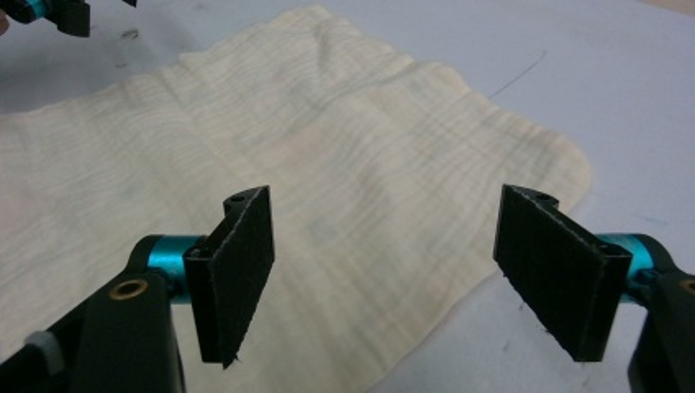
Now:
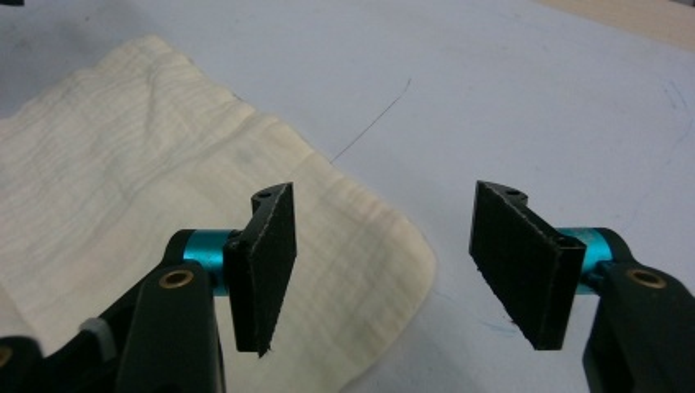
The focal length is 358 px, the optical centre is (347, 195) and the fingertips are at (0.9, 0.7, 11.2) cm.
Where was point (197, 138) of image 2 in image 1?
[368, 74]
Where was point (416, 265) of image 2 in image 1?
[580, 165]
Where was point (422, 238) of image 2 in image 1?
[580, 148]
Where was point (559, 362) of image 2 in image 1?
out of view
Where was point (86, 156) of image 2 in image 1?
[272, 80]
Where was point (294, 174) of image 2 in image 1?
[458, 103]
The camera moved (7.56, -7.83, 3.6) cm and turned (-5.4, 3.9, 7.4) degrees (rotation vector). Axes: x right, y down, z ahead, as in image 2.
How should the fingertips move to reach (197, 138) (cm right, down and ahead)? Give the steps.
In image 1: (368, 74)
Lens distortion: small
With the camera's turn undone = (368, 74) rotated by (5.4, -3.9, -7.4) degrees = (325, 35)
Parallax in x = 325 - 197 = 128 px
Pixels from centre = 325 - 347 = -22 px
Depth = (focal length * move right - pixels from centre * move ahead) / parallax = (358 * 7.56 - (-22) * 3.6) / 128 = (2706.48 - (-79.2)) / 128 = 2785.68 / 128 = 21.8 cm
Right of the camera = (x - centre x) * depth / focal length = (197 - 347) * 21.8 / 358 = -9.1 cm
Down from the camera = (y - centre y) * depth / focal length = (138 - 195) * 21.8 / 358 = -3.5 cm
From the fingertips = (right, down, depth) - fingertips = (-9.1, -3.5, 21.8) - (0.9, 0.7, 11.2) = (-10.0, -4.2, 10.6) cm
If I closed now, would that point be between the fingertips? no
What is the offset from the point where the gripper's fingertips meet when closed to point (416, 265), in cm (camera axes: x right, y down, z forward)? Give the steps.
In image 1: (580, 165)
Lens distortion: small
With the camera's turn undone = (580, 165) rotated by (5.4, -3.9, -7.4) degrees = (542, 105)
Parallax in y = 105 - 265 = -160 px
Pixels from centre = 105 - 195 = -90 px
Depth = (focal length * move down - pixels from centre * move ahead) / parallax = (358 * (-7.83) - (-90) * 3.6) / (-160) = (-2803.14 - (-324)) / (-160) = -2479.14 / (-160) = 15.5 cm
Right of the camera = (x - centre x) * depth / focal length = (416 - 347) * 15.5 / 358 = 3.0 cm
Down from the camera = (y - centre y) * depth / focal length = (265 - 195) * 15.5 / 358 = 3.0 cm
From the fingertips = (right, down, depth) - fingertips = (3.0, 3.0, 15.5) - (0.9, 0.7, 11.2) = (2.1, 2.3, 4.3) cm
If I closed now, would that point be between the fingertips? no
